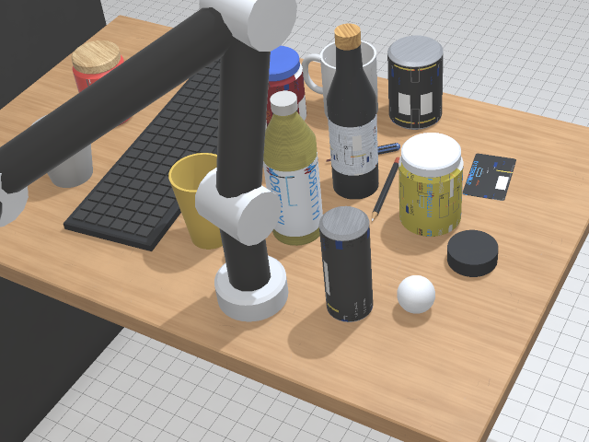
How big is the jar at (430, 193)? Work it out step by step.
Real size: about 12.4 cm
Edge pixels: (430, 133), (430, 236)
Apparent size = 236 - 133 = 103 px
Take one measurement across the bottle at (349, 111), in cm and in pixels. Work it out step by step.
Real size: about 5.8 cm
Edge pixels: (328, 112), (376, 110)
Apparent size = sqrt((376 - 328)^2 + (112 - 110)^2) = 48 px
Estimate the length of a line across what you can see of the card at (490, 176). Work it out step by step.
Real size: about 5.4 cm
Edge pixels: (469, 170), (509, 182)
Apparent size = sqrt((509 - 469)^2 + (182 - 170)^2) = 42 px
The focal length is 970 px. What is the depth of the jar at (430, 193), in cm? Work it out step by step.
Distance = focal length * real size / apparent size = 970 * 12.4 / 103 = 116.8 cm
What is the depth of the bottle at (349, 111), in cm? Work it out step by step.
Distance = focal length * real size / apparent size = 970 * 5.8 / 48 = 117.2 cm
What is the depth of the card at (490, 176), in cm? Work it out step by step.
Distance = focal length * real size / apparent size = 970 * 5.4 / 42 = 124.7 cm
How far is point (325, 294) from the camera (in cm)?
108.5
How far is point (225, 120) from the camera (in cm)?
95.4
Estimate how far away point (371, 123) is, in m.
1.170
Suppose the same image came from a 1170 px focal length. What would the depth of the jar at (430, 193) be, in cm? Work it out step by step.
Distance = focal length * real size / apparent size = 1170 * 12.4 / 103 = 140.9 cm
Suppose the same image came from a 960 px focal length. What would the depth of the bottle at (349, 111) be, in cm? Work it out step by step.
Distance = focal length * real size / apparent size = 960 * 5.8 / 48 = 116.0 cm
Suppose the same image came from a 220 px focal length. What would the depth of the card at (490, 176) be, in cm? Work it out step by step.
Distance = focal length * real size / apparent size = 220 * 5.4 / 42 = 28.3 cm
